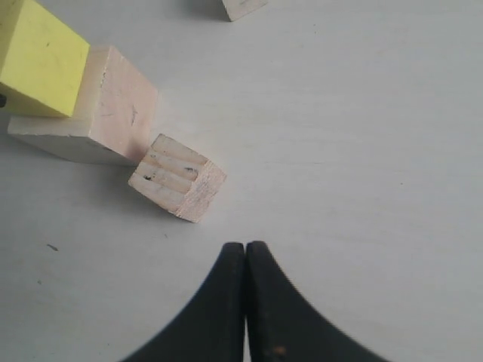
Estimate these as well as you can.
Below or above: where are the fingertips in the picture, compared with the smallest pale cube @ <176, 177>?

In the picture, the fingertips are below the smallest pale cube @ <176, 177>.

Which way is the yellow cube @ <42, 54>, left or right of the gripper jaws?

Easy: left.

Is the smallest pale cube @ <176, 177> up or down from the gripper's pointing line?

Move the gripper down.

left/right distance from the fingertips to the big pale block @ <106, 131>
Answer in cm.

I'd say 10.6 cm left.

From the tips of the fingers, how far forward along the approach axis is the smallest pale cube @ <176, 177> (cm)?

16.4 cm in the pointing direction.

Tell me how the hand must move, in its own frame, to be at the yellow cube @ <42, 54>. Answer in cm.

It's 13.1 cm left, 5.6 cm up and 16.0 cm forward in the gripper's frame.

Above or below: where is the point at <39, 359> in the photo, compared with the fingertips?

In the photo, the point at <39, 359> is below the fingertips.

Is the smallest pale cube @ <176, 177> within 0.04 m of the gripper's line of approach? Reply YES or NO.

NO.

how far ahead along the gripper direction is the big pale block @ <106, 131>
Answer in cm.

19.1 cm or so.

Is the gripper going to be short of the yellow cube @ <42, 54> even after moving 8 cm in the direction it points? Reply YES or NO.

YES.

